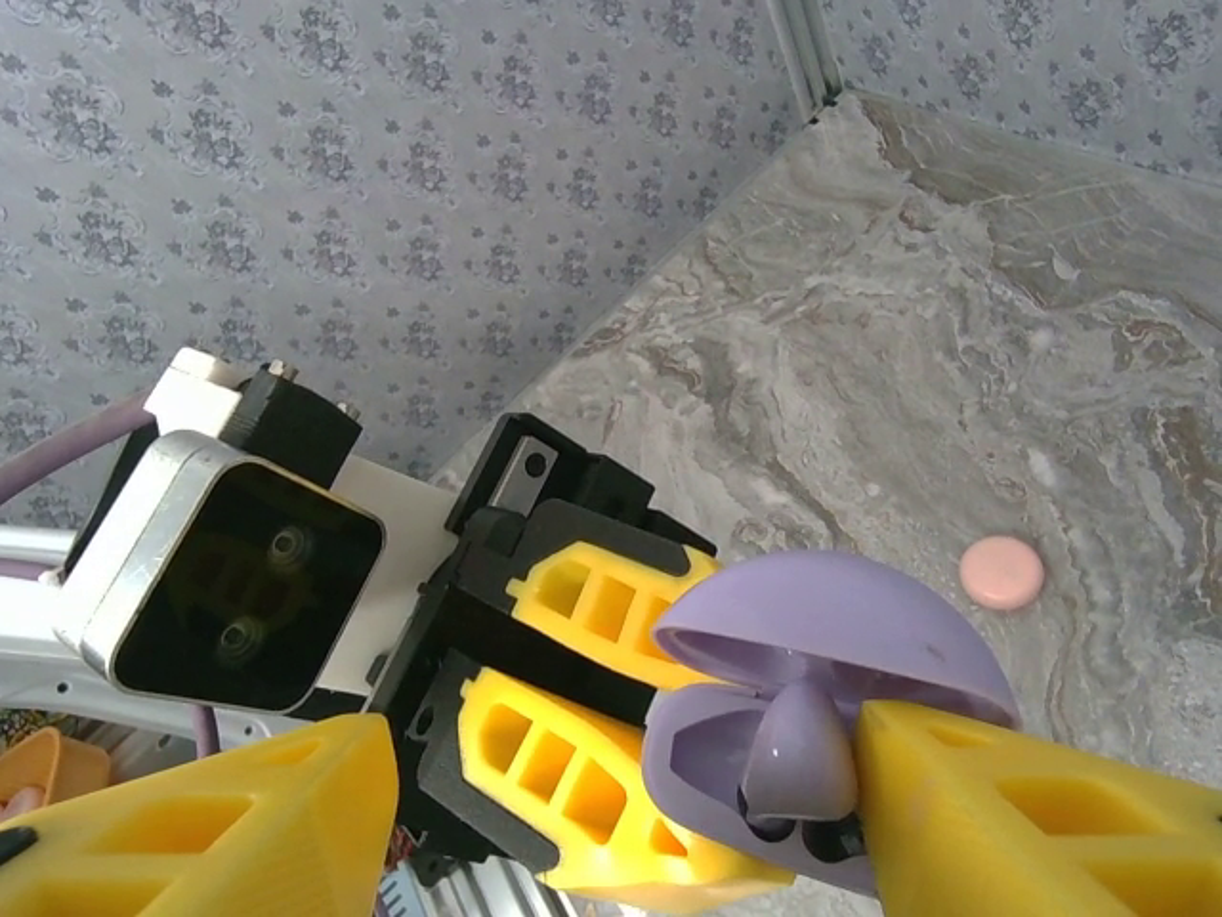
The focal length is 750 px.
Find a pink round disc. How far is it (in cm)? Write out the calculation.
Position in the image: (999, 568)
Edges: (1002, 537), (1002, 610)
Size in pixels = 610 - 537 = 73 px
Actual size: about 4.7 cm
Depth = focal length * actual size / size in pixels = 750 * 4.7 / 73 = 48.3 cm
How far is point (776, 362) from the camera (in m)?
0.672
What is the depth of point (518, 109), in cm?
70.3
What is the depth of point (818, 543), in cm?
56.5
